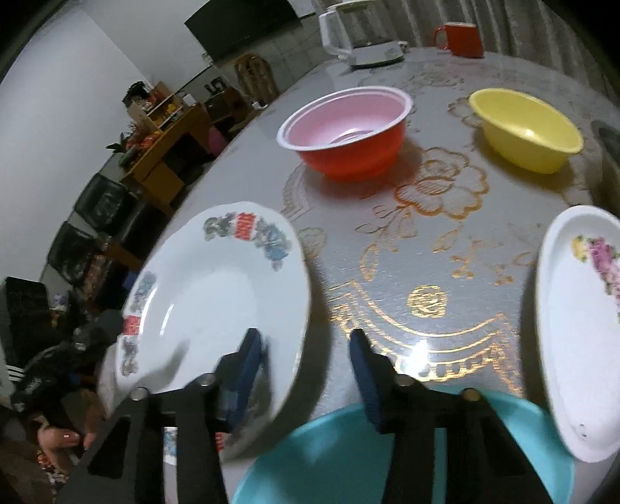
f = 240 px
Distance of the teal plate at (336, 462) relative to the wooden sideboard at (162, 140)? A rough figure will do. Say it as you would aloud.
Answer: Two hundred seventy-nine centimetres.
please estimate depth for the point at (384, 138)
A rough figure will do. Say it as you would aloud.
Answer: Fifteen centimetres.
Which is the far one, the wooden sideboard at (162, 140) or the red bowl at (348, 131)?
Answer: The wooden sideboard.
